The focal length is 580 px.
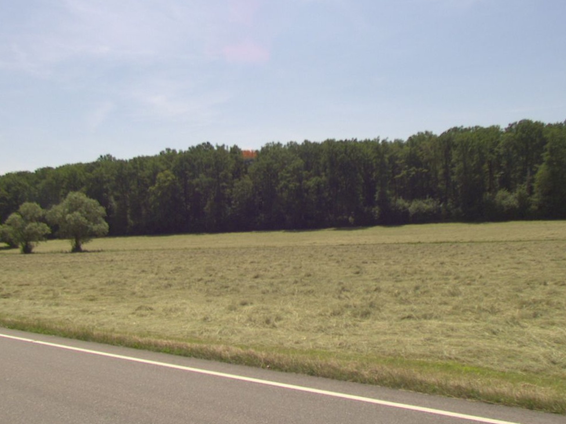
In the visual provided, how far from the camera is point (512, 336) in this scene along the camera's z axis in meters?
12.6

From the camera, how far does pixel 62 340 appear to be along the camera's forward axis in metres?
10.6

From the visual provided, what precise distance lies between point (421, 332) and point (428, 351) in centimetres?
260

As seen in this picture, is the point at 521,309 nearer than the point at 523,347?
No

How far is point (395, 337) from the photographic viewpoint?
13.6 m

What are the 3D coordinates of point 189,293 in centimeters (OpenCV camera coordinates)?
(-474, 404, 2902)

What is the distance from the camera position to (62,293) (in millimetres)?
30989

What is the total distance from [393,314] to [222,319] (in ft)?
17.6

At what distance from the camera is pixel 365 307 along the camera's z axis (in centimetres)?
1968

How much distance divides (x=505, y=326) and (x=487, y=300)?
622cm

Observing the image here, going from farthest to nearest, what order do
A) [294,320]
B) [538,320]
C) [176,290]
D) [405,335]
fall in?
[176,290] > [294,320] > [538,320] > [405,335]

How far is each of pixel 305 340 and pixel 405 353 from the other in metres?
3.33

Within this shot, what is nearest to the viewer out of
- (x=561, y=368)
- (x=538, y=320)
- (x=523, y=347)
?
(x=561, y=368)

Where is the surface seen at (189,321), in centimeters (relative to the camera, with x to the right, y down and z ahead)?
(-304, 347, 1853)

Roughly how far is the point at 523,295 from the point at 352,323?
879cm

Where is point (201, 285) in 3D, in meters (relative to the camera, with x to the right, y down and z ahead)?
(-4.81, 4.22, 33.58)

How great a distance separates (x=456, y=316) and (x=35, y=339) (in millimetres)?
11102

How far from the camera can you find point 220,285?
105ft

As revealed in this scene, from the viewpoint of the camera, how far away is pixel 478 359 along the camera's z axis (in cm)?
1060

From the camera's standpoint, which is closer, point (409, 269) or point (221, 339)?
point (221, 339)

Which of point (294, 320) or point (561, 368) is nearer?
point (561, 368)

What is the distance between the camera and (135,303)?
84.7 ft

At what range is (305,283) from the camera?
30478 mm
